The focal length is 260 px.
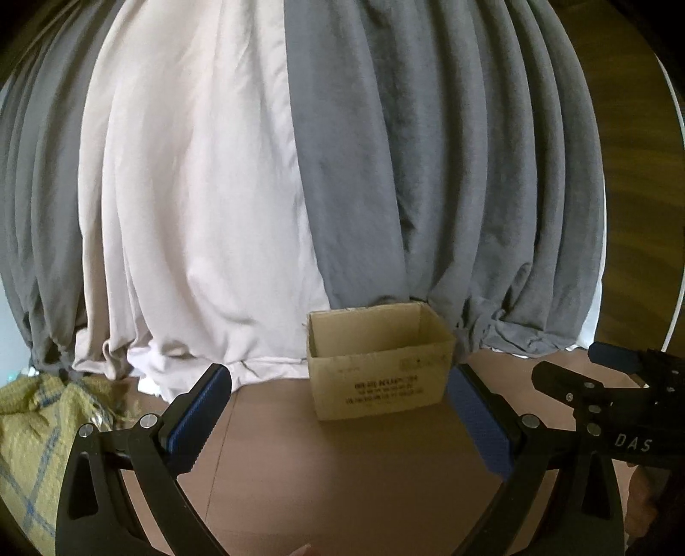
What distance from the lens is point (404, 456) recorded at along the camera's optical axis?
0.342 meters

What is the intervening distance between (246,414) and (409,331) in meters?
0.367

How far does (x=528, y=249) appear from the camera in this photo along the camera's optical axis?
0.427 m

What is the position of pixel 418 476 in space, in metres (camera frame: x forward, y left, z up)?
(0.304, -0.115, -0.273)

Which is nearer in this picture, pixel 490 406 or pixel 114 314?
pixel 490 406

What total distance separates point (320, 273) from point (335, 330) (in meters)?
0.115

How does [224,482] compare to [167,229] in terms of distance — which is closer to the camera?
[224,482]

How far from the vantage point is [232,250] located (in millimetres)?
395

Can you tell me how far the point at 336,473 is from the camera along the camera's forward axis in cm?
32.4

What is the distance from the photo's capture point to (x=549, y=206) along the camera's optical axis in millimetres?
385

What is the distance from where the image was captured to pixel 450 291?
0.456 metres

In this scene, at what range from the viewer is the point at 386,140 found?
35.1 centimetres

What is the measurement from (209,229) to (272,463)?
39.5cm

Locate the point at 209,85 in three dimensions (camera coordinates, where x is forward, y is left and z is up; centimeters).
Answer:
(29.4, 21.3, 33.6)

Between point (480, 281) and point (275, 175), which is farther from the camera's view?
point (480, 281)

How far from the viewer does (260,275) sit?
1.354 feet

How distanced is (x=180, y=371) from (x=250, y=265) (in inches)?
12.13
